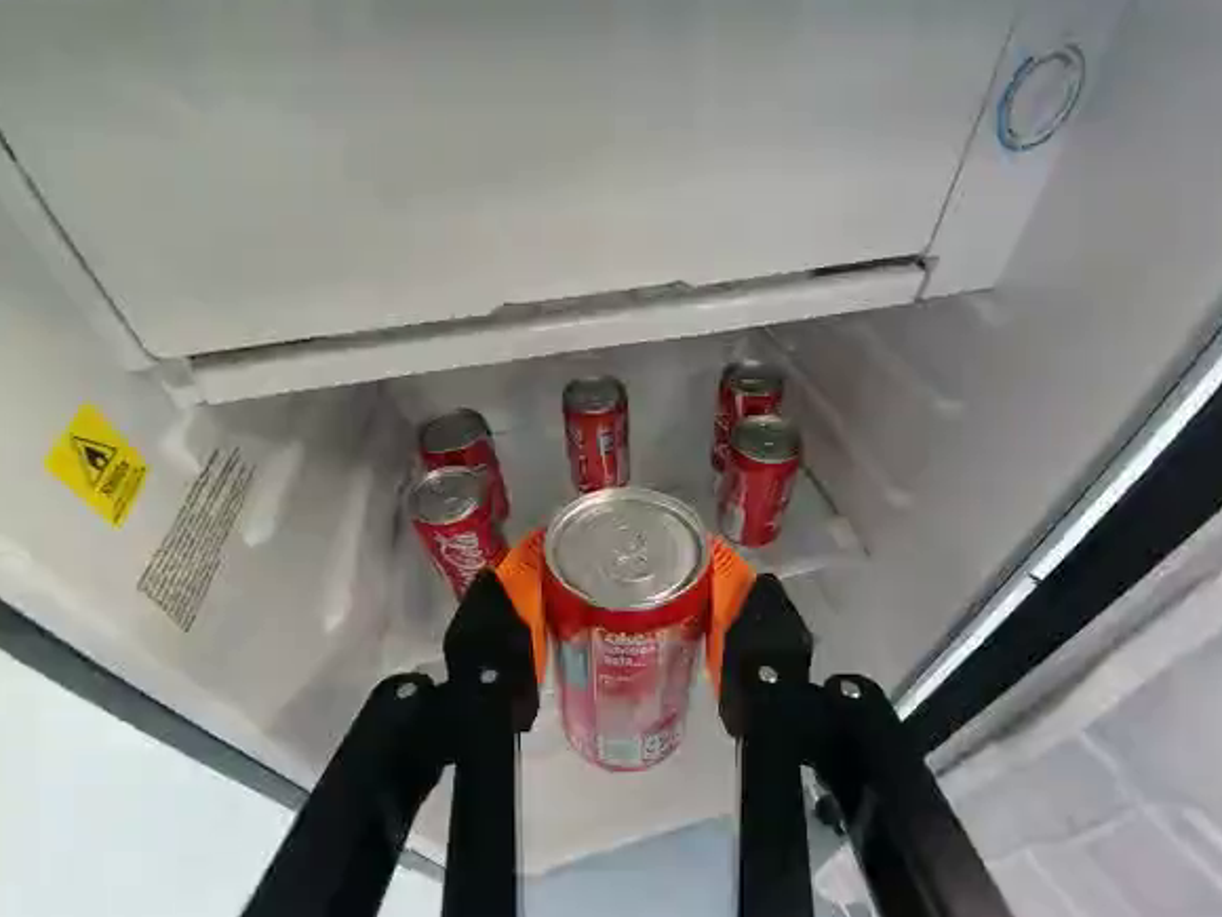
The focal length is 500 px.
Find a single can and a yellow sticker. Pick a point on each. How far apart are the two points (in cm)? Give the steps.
Single can: at (597, 437), depth ≈ 42.5 cm
Yellow sticker: at (97, 466), depth ≈ 16.5 cm
Offset in the image plane ≈ 15.2 cm
Depth offset = 42.5 - 16.5 = 26.0 cm
Total distance = sqrt(offset in the image plane^2 + depth offset^2) = sqrt(15.2^2 + 26.0^2) = 30.1 cm
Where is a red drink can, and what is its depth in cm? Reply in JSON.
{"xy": [628, 639], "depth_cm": 15.0}
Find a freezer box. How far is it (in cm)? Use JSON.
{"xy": [574, 152], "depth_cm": 17.3}
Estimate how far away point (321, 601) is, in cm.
29.7
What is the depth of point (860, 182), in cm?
20.9
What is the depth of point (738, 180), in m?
0.20
